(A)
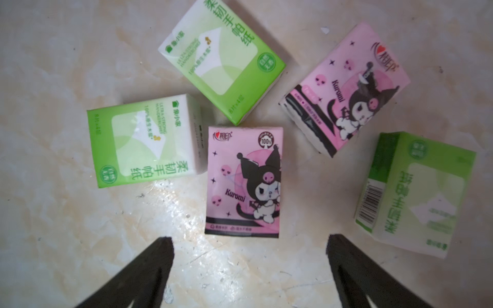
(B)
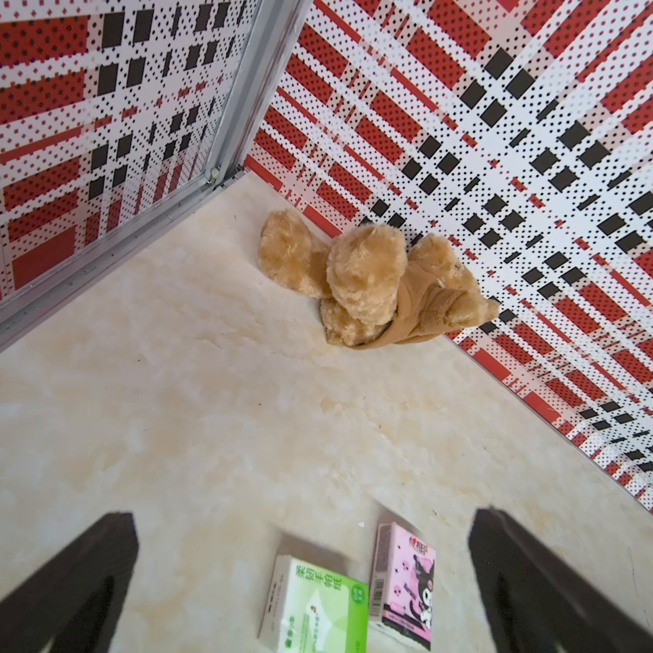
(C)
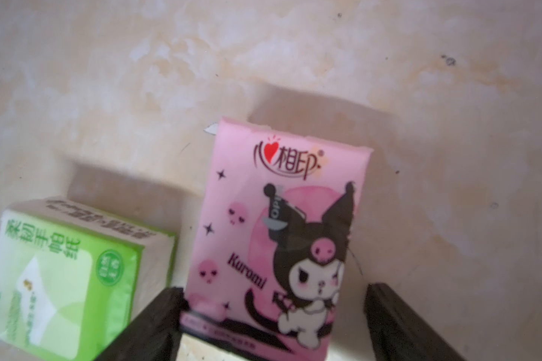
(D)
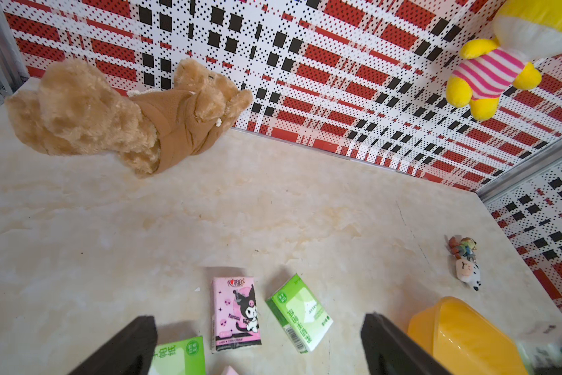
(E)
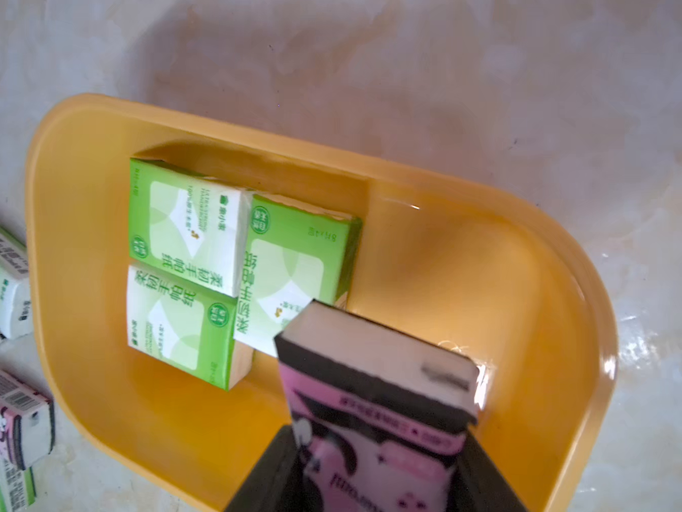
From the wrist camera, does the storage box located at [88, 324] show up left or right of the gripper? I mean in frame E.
Left
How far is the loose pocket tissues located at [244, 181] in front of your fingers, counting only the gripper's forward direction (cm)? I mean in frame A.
~3.6 cm
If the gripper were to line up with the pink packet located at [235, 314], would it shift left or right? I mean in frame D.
Left
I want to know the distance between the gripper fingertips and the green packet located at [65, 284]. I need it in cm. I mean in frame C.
~8.2 cm
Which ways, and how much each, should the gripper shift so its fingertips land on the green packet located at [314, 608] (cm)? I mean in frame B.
Right: 1.0 cm; down: 20.5 cm; forward: 8.6 cm
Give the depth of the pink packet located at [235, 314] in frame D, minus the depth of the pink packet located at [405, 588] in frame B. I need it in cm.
-4.7 cm
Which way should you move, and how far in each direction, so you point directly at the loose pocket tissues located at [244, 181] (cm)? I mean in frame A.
Left: 0.2 cm; up: 1.8 cm
